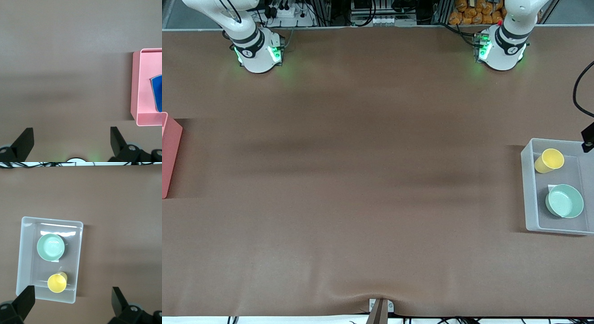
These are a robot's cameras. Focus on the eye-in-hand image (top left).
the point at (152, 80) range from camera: 0.604 meters
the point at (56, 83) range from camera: 0.625 meters
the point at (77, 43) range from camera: 0.586 meters
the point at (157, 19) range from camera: 0.557 meters
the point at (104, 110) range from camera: 0.646 meters
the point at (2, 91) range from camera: 0.640 meters
